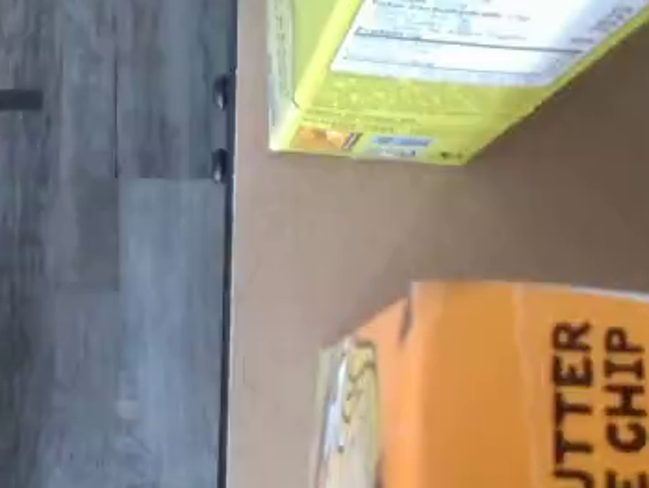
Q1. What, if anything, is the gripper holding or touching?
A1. No gripper fingers can be seen in the photo, so nothing is visibly being held or touched.

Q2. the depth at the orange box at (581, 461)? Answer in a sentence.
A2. Along the camera's viewing axis, the orange box at (581, 461) is 0.117 meters out.

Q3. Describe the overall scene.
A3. Two cartons, one yellow-green and one orange with dark lettering, sit on a plain brown surface, both cut off by the edges of the photo. To the left, past the surface's dark edge, is a grey wood-look plank floor. The picture is slightly blurry.

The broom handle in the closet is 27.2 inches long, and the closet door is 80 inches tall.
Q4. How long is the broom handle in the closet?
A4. The broom handle is 27.2 inches long.

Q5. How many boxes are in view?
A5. Two boxes

